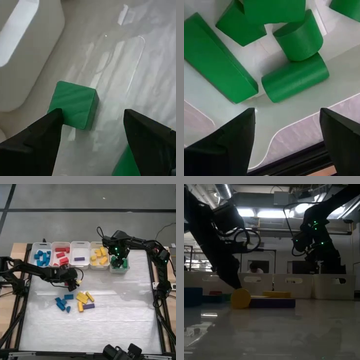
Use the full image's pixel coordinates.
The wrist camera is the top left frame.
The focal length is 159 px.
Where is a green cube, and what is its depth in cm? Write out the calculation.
Pixel: (75, 103)
Edge pixels: (67, 124), (79, 85)
Size in the image = √((79 − 67)² + (124 − 85)²) = 41 px
Actual size ≈ 2.8 cm
Depth = focal length × actual size / size in the image = 159 × 2.8 / 41 = 10.9 cm
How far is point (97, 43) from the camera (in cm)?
14.4
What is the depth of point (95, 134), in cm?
12.6
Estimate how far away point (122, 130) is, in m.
0.12
